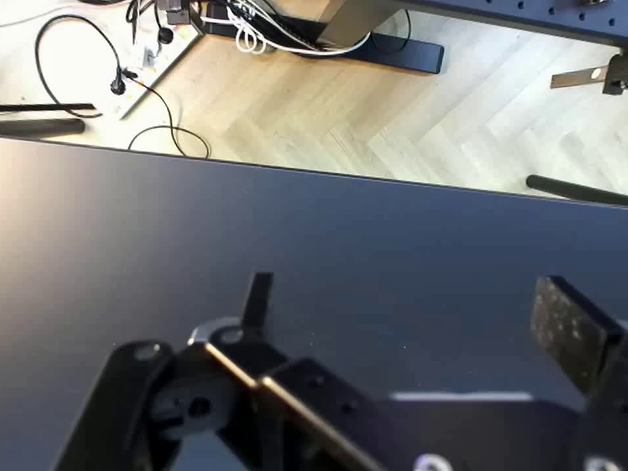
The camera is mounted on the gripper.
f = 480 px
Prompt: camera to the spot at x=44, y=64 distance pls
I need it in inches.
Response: approx. 50.5 in

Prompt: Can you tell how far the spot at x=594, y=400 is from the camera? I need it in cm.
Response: approx. 8.5 cm

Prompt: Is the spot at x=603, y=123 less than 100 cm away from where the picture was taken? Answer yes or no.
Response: no

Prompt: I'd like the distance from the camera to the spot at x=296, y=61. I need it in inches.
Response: approx. 51.5 in

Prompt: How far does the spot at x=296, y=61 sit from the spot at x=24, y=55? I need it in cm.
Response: approx. 71.7 cm

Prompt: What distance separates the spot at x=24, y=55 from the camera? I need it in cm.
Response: approx. 127.9 cm

